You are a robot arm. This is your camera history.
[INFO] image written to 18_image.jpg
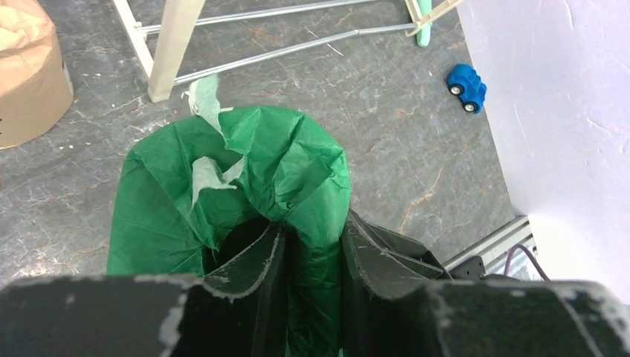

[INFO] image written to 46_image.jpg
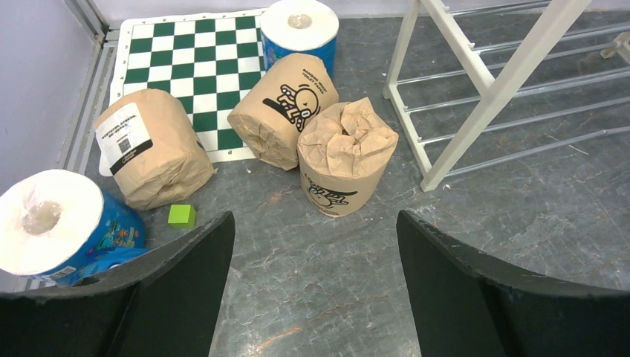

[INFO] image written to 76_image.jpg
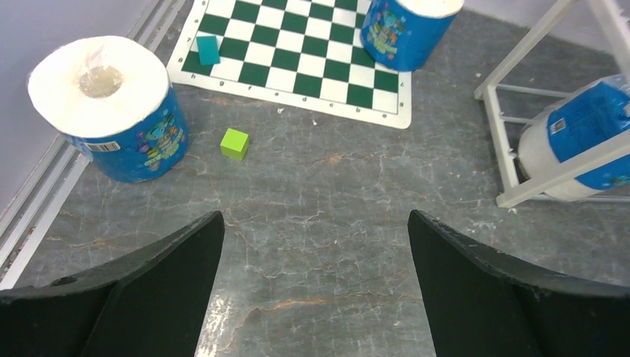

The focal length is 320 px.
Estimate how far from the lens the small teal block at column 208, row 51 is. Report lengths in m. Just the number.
0.424
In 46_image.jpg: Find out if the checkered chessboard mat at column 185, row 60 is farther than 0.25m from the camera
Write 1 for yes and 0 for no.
1
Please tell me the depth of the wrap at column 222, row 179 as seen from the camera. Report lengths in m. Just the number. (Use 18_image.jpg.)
0.123
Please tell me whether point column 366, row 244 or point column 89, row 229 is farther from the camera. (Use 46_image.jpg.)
point column 366, row 244
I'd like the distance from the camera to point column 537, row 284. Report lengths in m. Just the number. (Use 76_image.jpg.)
0.069
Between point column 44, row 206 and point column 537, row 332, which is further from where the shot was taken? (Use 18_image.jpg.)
point column 44, row 206
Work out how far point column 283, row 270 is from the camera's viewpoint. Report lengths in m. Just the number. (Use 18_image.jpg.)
0.101
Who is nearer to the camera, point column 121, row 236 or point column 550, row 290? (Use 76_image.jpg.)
point column 550, row 290
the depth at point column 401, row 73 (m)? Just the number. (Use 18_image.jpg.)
0.554
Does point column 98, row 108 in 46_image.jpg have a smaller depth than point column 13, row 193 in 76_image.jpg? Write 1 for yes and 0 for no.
0
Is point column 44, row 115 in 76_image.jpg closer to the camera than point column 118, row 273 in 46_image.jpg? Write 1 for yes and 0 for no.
0
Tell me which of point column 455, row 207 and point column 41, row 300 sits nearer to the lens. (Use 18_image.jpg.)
point column 41, row 300
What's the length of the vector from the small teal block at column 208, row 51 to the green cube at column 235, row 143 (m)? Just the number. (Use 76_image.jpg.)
0.151
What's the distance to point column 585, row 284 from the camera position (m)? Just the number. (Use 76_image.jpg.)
0.068
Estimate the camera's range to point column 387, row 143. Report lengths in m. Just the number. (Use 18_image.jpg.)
0.515
